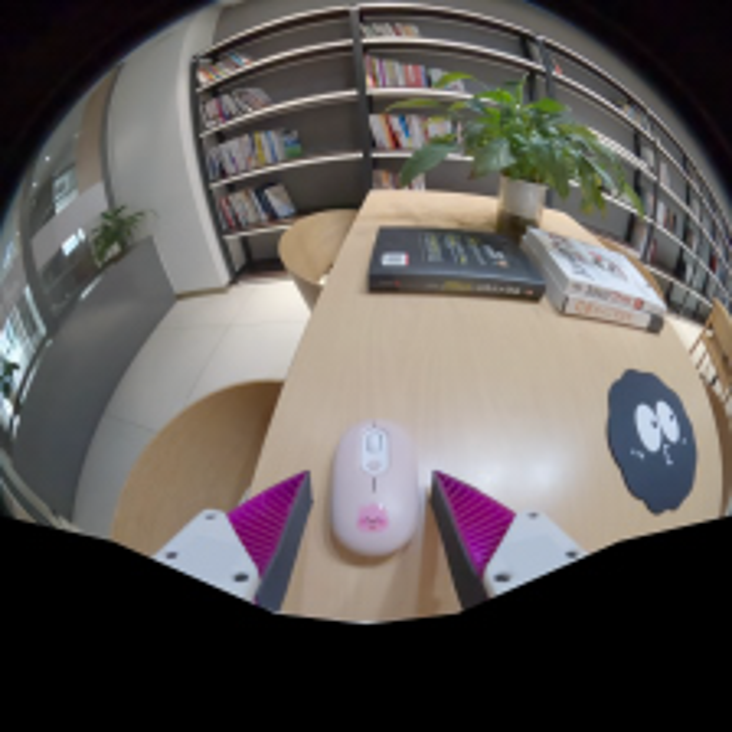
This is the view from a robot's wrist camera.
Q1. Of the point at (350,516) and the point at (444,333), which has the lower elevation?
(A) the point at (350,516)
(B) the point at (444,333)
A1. B

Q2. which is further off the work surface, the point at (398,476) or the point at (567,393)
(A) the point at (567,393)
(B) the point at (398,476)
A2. B

